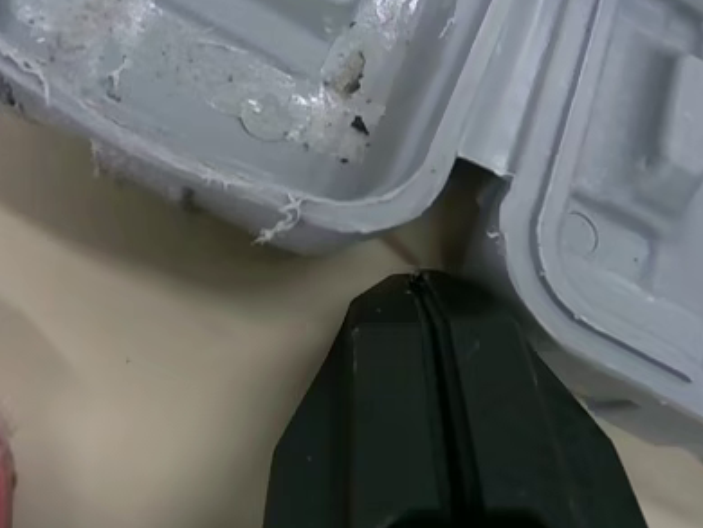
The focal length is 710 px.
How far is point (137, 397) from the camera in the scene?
0.293 feet

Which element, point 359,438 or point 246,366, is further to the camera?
point 246,366

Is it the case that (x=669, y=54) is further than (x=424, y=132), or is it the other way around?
(x=669, y=54)

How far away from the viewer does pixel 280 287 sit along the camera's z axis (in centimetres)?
9.8

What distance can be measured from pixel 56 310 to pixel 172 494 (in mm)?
27

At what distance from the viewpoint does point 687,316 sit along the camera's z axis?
0.297 feet

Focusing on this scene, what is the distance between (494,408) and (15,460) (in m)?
0.056

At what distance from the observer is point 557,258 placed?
0.085m

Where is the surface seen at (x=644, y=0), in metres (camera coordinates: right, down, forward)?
(0.052, -0.047, 0.124)

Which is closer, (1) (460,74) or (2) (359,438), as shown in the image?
(2) (359,438)

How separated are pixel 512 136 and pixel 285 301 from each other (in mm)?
38

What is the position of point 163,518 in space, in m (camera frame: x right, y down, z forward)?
(-0.023, 0.030, 0.086)

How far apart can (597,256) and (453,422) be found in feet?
0.170

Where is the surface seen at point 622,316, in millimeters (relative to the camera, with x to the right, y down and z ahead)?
(33, 6, 87)

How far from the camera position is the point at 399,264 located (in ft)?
0.340

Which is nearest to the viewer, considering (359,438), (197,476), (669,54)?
(359,438)

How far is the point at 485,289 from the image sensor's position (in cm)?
8.7

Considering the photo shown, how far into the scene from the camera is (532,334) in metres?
0.084

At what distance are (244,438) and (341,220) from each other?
0.032 m

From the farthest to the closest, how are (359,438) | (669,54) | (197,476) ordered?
(669,54)
(197,476)
(359,438)

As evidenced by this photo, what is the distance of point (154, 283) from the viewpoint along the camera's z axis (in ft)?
0.307

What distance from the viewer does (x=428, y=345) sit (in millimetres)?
75

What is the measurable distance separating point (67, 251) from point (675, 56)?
105 millimetres
